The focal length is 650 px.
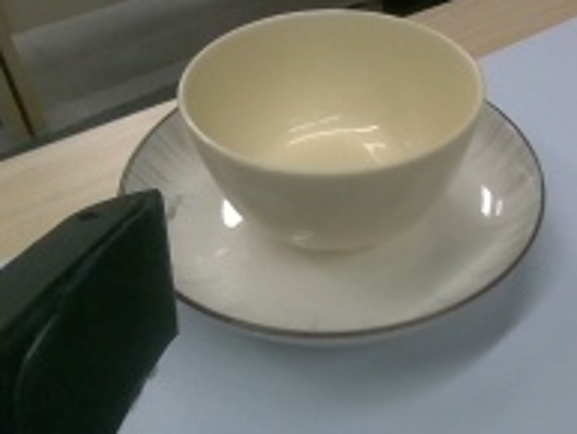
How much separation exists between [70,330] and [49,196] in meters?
0.312

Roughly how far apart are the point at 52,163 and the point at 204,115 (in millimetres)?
151

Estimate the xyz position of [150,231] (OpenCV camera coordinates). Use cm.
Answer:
(-1.8, 0.2, 9.0)

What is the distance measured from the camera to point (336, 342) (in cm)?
22.2

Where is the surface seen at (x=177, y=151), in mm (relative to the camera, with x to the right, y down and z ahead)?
(-50, -31, 317)

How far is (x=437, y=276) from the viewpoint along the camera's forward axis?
268 mm

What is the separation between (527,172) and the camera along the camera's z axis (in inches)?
10.87

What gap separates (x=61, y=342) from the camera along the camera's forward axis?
0.234ft

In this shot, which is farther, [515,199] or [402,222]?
[515,199]

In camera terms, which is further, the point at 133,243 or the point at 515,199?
the point at 515,199

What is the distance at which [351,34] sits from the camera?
0.299 metres

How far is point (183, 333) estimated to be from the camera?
0.266m

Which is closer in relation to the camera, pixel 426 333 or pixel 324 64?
pixel 426 333

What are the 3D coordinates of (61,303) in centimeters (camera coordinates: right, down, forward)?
(-2.3, 0.9, 7.2)

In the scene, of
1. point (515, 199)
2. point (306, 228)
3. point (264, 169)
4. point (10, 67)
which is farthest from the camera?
point (10, 67)

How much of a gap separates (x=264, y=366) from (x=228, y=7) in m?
1.607

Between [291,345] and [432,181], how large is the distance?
8.4 cm

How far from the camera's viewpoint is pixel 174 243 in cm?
28.7

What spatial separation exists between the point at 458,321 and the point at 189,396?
0.346 feet

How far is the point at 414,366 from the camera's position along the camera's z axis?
0.245 metres

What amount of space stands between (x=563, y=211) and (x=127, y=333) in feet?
0.851

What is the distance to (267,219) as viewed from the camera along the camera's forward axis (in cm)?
25.1

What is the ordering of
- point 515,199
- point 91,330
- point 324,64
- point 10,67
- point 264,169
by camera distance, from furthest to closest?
point 10,67
point 324,64
point 515,199
point 264,169
point 91,330
